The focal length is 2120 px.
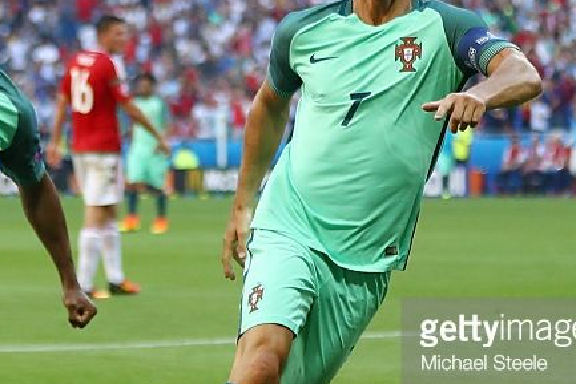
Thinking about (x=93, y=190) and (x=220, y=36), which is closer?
(x=93, y=190)

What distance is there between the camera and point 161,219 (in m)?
29.0

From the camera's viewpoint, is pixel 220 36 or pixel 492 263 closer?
pixel 492 263

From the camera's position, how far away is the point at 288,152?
705 centimetres

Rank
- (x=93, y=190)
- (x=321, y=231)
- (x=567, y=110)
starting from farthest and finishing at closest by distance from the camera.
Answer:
(x=567, y=110), (x=93, y=190), (x=321, y=231)

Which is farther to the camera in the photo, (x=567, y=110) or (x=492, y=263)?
(x=567, y=110)

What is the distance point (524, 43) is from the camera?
44709 millimetres

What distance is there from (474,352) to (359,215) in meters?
7.21

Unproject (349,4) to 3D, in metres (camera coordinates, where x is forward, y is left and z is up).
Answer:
(7.20, -0.21, 0.64)

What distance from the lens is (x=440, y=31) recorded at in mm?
6896

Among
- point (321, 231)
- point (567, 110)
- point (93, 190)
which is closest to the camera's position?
point (321, 231)

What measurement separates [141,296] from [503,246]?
23.5 feet

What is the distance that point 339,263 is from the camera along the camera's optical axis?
6.72 m

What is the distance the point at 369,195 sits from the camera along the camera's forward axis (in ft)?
22.3

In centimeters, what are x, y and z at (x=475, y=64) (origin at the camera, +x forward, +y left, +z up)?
(672, -59, 40)

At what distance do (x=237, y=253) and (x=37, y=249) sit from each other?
698 inches

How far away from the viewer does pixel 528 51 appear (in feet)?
144

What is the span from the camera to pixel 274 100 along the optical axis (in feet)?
24.3

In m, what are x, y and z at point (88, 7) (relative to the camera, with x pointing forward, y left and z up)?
(51.80, 4.88, 4.52)

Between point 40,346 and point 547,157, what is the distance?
2957 centimetres

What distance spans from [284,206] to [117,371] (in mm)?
6106

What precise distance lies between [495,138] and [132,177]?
715 inches

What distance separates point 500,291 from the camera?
1781 centimetres
